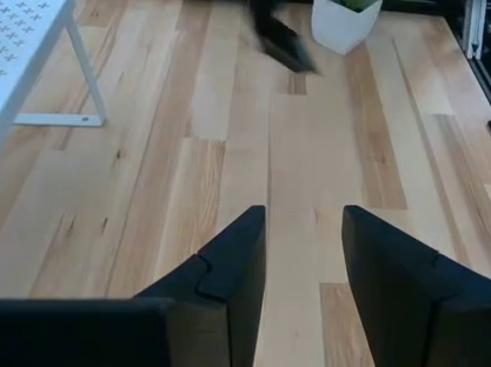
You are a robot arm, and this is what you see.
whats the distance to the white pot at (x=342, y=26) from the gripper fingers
About 0.421 metres from the white pot at (x=342, y=26).
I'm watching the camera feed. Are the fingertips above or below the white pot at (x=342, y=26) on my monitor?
The fingertips appear below the white pot at (x=342, y=26) in the photo.
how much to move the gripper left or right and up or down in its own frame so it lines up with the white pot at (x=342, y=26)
It's 0.076 metres to the right and 0.049 metres up in the gripper's frame.
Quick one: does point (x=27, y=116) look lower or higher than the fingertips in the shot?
Point (x=27, y=116) is higher in the shot.
